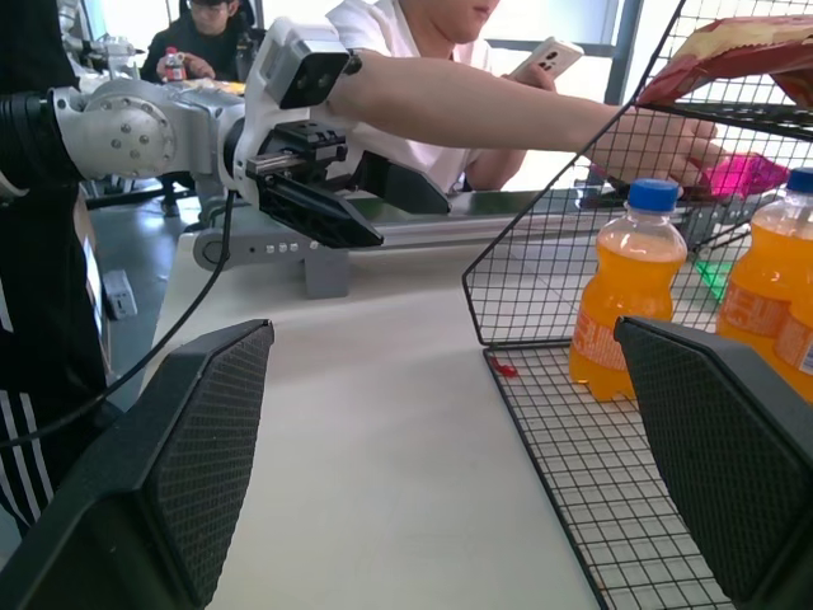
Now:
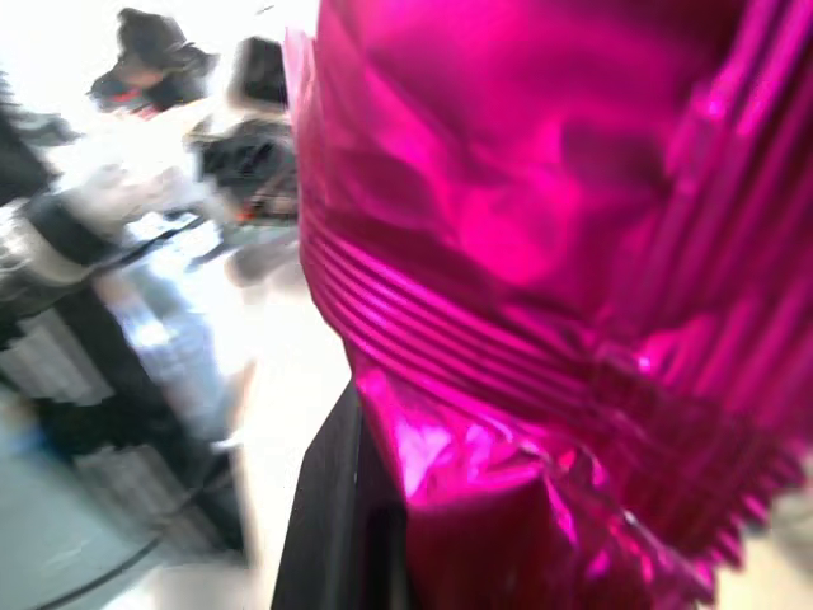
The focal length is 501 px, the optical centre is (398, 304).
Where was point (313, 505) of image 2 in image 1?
on the gripper
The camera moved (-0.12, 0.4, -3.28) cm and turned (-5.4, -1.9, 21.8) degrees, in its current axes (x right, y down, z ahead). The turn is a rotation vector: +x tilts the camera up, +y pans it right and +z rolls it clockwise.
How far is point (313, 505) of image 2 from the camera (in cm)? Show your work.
Match in image 1: it moves with the camera, so can't triangulate
Depth by eye: about 7.4 cm
